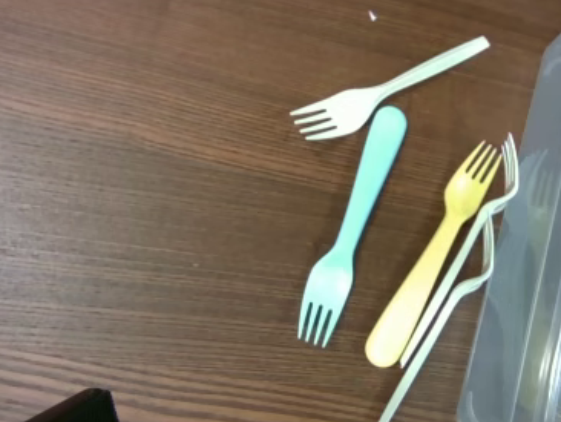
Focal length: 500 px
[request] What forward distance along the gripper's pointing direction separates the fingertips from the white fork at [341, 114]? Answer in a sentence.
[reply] Depth-wise, along the approach, the white fork at [341, 114] lies in front of the fingers by 247 millimetres.
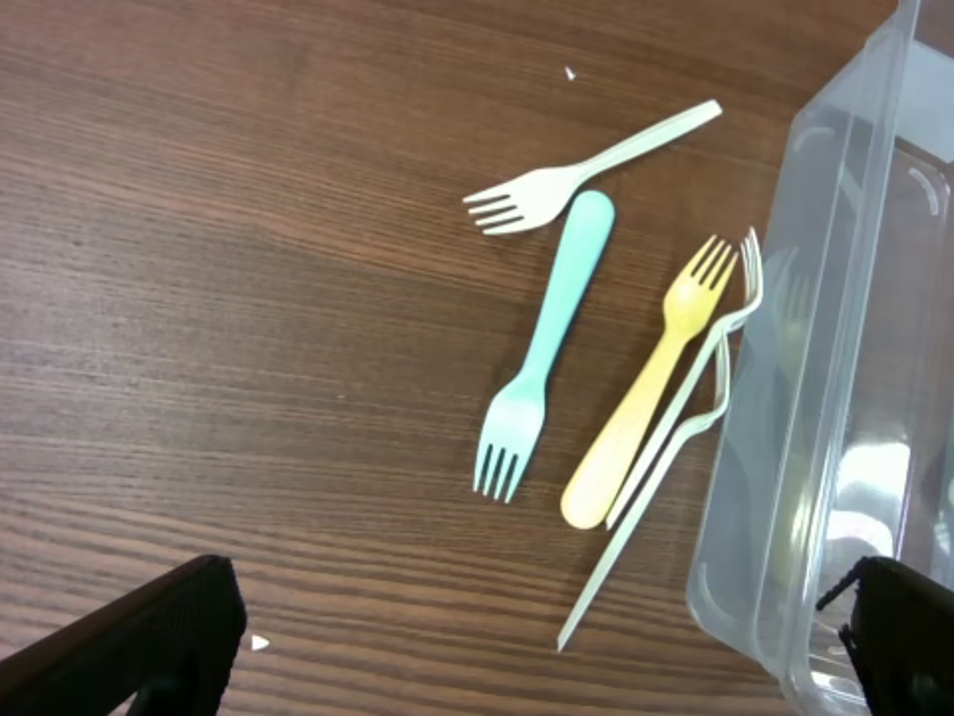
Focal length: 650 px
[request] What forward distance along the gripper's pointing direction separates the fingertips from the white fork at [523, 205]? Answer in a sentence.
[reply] Depth-wise, along the approach, the white fork at [523, 205] lies in front of the fingers by 245 millimetres.
